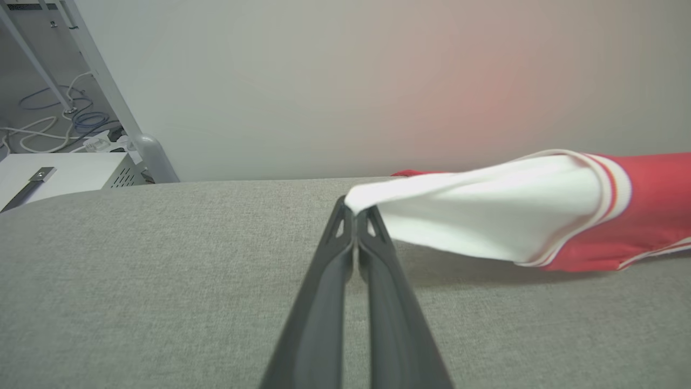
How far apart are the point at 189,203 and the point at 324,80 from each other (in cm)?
25.8

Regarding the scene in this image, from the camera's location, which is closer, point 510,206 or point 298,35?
point 510,206

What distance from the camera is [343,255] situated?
0.075m

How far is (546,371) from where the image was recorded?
0.458 feet

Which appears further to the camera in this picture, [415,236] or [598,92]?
[598,92]

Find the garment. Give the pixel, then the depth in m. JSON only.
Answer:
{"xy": [485, 216], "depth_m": 0.115}

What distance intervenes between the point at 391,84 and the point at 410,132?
9.2cm

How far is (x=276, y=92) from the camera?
40.1cm

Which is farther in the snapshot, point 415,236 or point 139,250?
point 139,250

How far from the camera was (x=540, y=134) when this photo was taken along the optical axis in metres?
0.454

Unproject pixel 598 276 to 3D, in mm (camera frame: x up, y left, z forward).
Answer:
(-68, -191, 188)

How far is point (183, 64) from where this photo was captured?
37.0 cm

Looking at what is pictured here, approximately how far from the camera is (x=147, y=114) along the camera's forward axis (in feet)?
1.408

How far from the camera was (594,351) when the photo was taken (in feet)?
0.486

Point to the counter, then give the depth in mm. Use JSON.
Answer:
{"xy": [135, 269], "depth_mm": 170}

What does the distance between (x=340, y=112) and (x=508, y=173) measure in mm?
341

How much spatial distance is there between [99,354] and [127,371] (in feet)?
0.068

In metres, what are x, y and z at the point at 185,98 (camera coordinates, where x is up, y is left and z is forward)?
(0.137, 0.249, 0.409)

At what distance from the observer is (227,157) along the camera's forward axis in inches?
19.24
